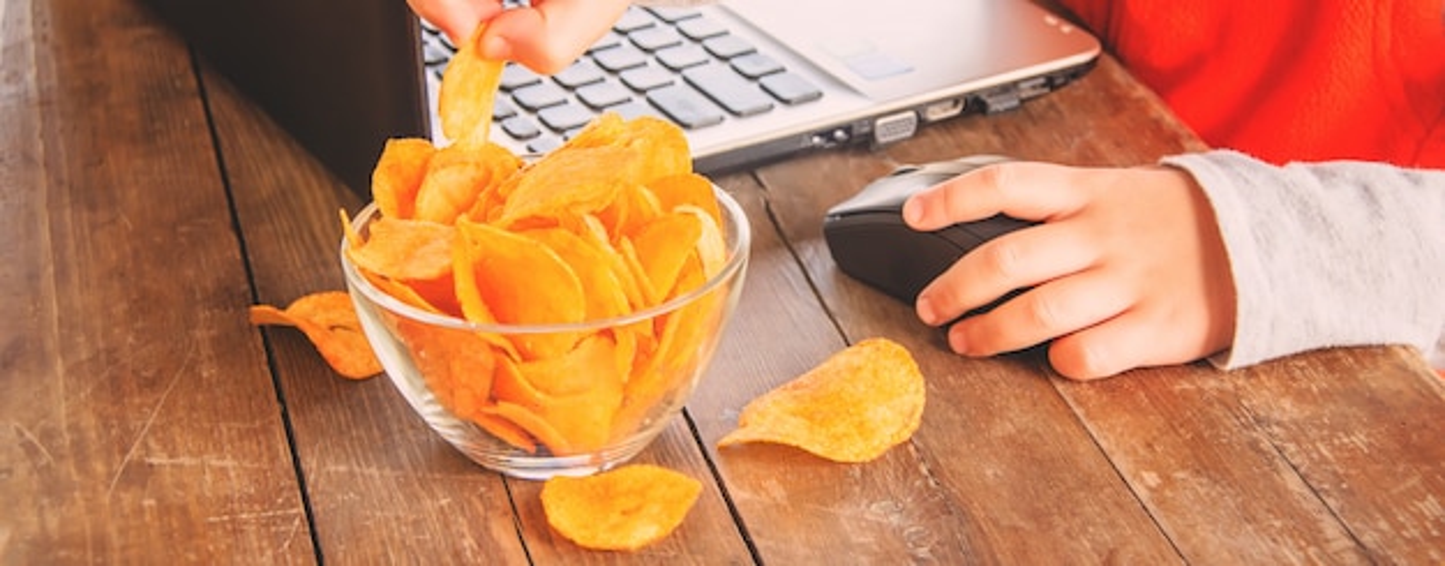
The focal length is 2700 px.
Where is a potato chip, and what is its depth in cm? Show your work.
Location: (841, 405)
Edges: (719, 442), (922, 382)
Size in the image = √((922 − 719)² + (442 − 382)²) = 212 px
Actual size ≈ 6.9 cm
Distance = focal length × actual size / size in the image = 2700 × 6.9 / 212 = 87.9 cm
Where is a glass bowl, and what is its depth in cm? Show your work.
Location: (545, 377)
Edges: (393, 382), (712, 354)
Size in the image = √((712 − 393)² + (382 − 354)²) = 320 px
Actual size ≈ 9.9 cm
Distance = focal length × actual size / size in the image = 2700 × 9.9 / 320 = 83.5 cm
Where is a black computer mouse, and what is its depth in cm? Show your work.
Location: (899, 243)
Edges: (832, 252), (1032, 222)
Size in the image = √((1032 − 832)² + (252 − 222)²) = 202 px
Actual size ≈ 7.2 cm
Distance = focal length × actual size / size in the image = 2700 × 7.2 / 202 = 96.2 cm
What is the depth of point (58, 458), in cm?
87.1
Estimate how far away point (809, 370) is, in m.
0.92
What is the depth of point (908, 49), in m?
1.12
